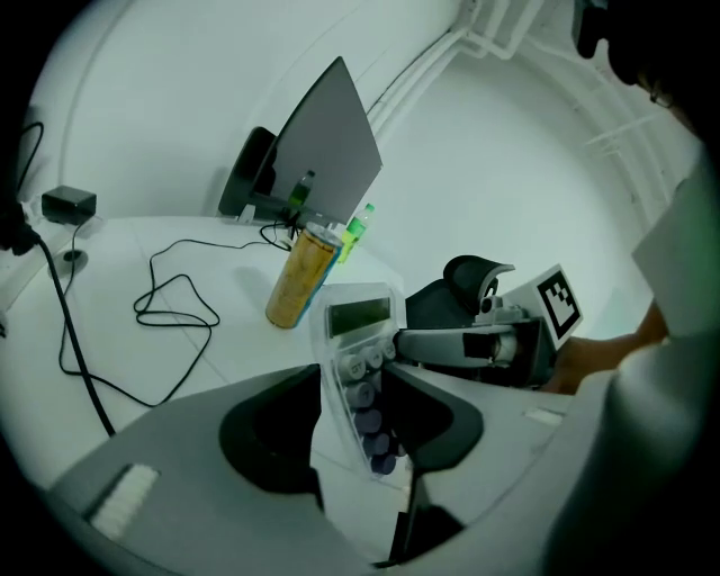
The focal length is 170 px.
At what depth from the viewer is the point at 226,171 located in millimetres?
369

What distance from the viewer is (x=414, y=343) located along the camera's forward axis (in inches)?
5.04

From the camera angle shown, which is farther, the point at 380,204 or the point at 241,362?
the point at 380,204

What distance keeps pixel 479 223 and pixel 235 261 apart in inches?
57.27

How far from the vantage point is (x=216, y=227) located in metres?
0.327

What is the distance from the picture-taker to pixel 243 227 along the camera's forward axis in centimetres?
40.9

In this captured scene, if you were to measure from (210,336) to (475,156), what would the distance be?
5.413ft

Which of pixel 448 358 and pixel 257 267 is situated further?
pixel 257 267

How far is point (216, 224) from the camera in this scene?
0.337m

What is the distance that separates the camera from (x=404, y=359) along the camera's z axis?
13.5 cm

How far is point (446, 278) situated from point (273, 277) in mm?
619

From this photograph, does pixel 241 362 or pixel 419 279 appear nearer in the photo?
pixel 241 362

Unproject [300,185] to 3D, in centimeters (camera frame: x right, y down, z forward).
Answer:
(-15.6, -27.6, 41.0)

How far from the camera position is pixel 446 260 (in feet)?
3.948

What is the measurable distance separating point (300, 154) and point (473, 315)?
1.984 feet

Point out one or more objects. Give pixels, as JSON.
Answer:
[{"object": "calculator", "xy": [357, 358]}]

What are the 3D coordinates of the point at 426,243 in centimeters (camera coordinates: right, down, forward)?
(51.3, -32.0, 119.7)

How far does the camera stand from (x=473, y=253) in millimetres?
1146
